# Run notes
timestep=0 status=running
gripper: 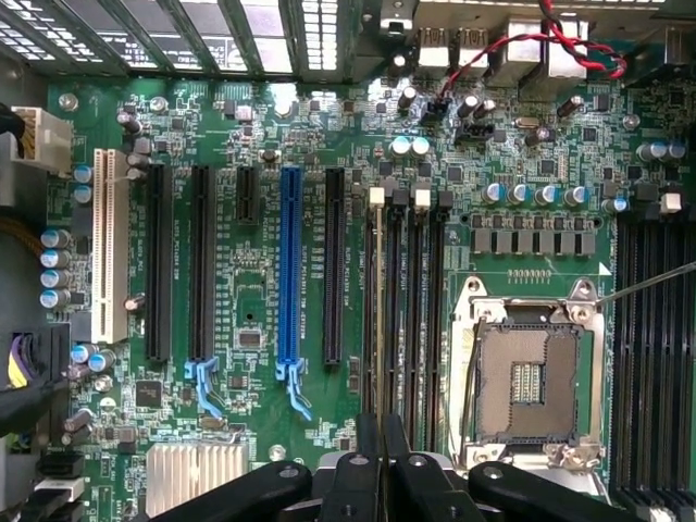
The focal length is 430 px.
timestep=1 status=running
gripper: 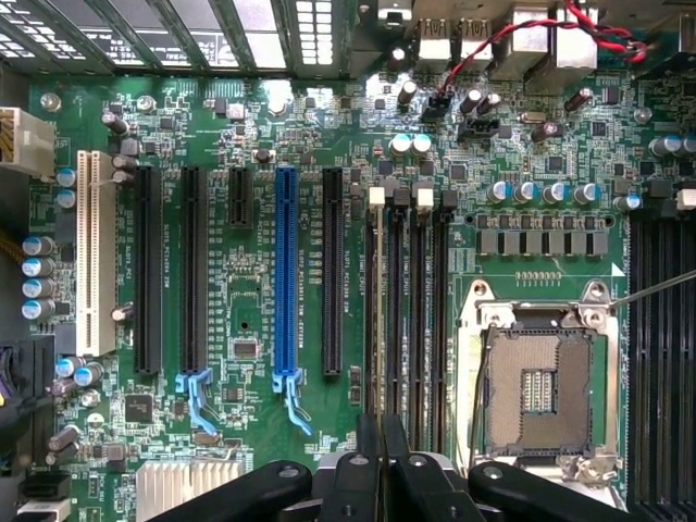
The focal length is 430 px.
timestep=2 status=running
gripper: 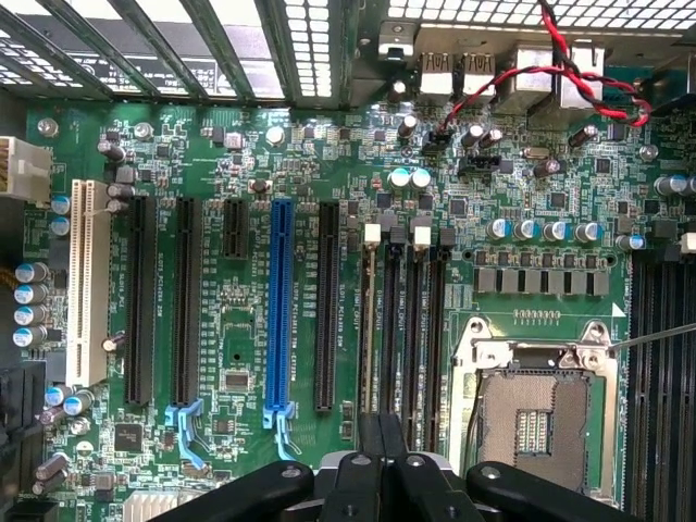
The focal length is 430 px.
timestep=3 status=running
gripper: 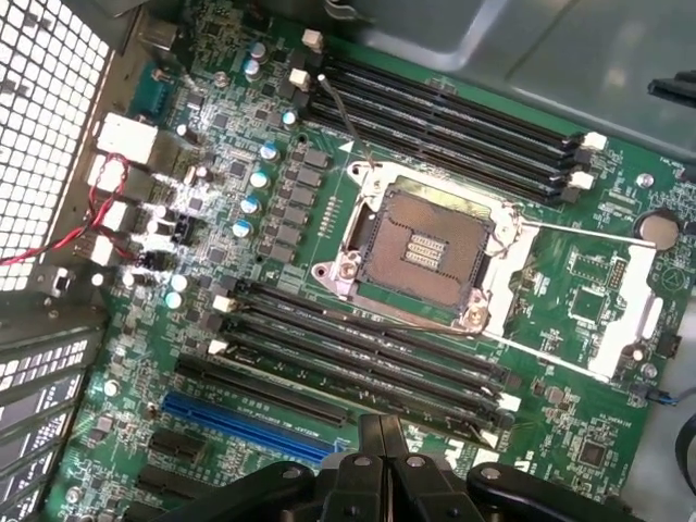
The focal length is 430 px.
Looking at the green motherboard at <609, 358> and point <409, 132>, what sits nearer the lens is the green motherboard at <609, 358>.
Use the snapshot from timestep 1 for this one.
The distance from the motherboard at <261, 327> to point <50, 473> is 0.114 meters.
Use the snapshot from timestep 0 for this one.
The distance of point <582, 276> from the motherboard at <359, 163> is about 0.124 meters.
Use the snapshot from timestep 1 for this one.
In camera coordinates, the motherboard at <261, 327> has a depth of 0.195 meters.
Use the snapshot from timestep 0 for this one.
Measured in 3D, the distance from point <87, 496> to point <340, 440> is 0.124 meters.
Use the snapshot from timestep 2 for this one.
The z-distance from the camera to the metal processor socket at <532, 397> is 0.195 meters.
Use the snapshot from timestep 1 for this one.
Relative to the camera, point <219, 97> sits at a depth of 0.194 meters.
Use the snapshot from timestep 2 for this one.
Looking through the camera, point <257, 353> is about 0.193 meters away.
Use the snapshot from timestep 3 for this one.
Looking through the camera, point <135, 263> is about 0.222 meters away.
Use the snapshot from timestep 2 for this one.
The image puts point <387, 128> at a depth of 0.194 meters.
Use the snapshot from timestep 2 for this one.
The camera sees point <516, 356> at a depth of 0.195 meters.
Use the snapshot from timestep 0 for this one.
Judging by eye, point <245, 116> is 0.203 meters from the camera.
